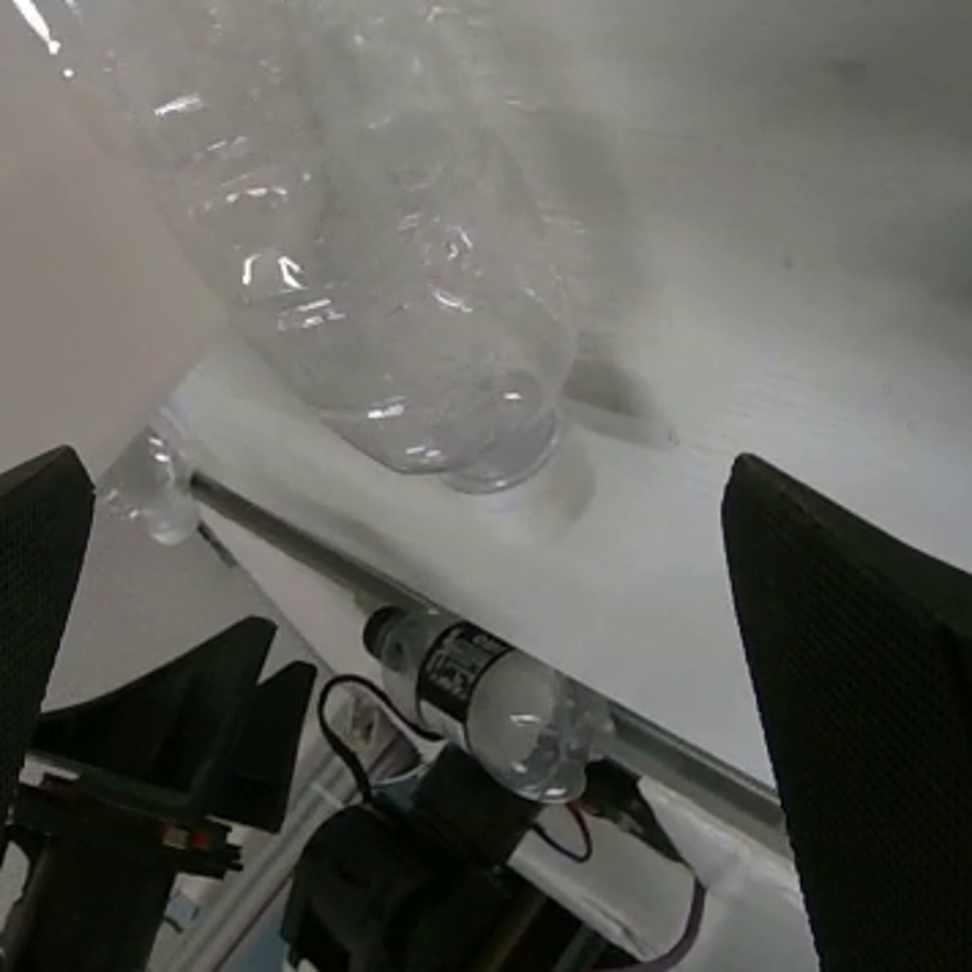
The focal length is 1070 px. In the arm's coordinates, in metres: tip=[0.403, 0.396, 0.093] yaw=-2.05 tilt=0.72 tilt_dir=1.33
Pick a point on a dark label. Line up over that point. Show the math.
Dark label: at (465, 651)
Spot straight below the gripper: (705, 154)
Error right in the image ≈ -0.034 m
Error up in the image ≈ -0.369 m
Image right, in the arm's axes = (cos(yaw), sin(yaw)) = (cos(-2.05), sin(-2.05)) = (-0.461, -0.887)
Image up, in the arm's axes = (-sin(yaw), cos(yaw)) = (0.887, -0.461)
Move = error right · image right + error up · image up = -0.034 · (-0.461, -0.887) + (-0.369) · (0.887, -0.461) = (-0.312, 0.200) m
Target = tip + move = (0.403, 0.396) + (-0.312, 0.200) = (0.091, 0.596) m
Distance to move = √((-0.312)² + 0.200²) = 0.371 m
Lined up already (within 0.02 m)? 0.371 ≥ 0.02, so no
